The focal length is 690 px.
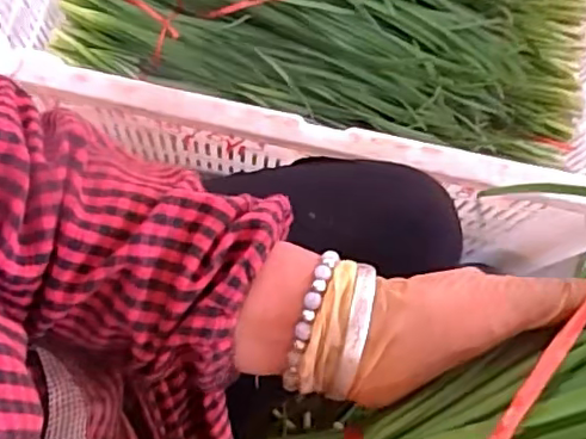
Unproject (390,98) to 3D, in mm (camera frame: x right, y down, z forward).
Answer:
(100, -126, 726)

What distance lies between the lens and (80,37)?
73.9 centimetres

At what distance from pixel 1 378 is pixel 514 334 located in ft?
0.738

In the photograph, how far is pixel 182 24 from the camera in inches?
29.40

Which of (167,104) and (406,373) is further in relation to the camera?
(167,104)

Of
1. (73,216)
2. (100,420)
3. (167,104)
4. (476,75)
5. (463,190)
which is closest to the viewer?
(73,216)

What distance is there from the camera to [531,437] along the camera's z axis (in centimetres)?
30.0

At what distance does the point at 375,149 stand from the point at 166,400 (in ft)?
0.781

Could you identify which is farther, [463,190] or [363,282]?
[463,190]

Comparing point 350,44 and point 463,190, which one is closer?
point 463,190

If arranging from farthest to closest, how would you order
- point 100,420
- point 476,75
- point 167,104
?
1. point 476,75
2. point 167,104
3. point 100,420

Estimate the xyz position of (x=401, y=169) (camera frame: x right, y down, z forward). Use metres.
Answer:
(0.081, -0.038, 0.530)

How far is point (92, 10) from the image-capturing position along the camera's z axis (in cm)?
71.9

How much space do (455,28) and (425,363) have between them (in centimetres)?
52.4

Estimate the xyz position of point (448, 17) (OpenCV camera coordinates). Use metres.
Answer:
(0.165, -0.218, 0.761)

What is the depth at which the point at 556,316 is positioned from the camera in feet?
1.062

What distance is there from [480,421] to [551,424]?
28 millimetres

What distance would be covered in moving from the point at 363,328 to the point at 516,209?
0.362m

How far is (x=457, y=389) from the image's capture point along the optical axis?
12.96 inches

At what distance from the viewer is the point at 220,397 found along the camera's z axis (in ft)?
1.514

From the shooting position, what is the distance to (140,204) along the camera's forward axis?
1.078 ft

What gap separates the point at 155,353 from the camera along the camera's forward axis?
0.326 meters

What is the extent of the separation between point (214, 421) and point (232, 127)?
217 millimetres
